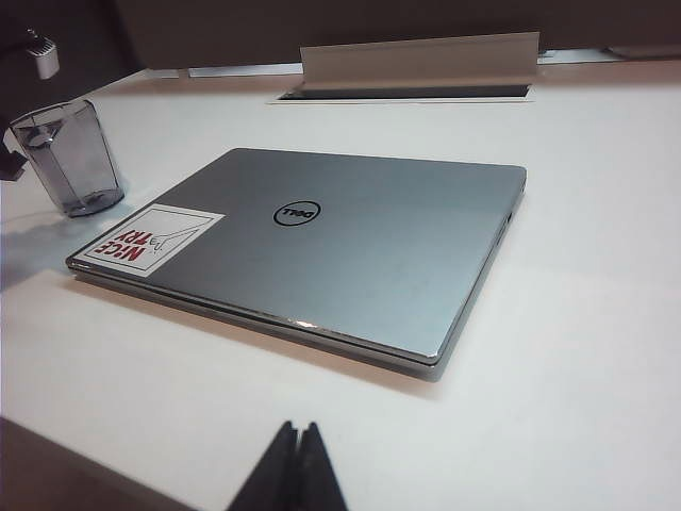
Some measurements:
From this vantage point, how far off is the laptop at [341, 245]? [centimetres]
35.4
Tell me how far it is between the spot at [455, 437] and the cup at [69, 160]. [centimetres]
45.9
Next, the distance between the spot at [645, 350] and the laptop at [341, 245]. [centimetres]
19.8
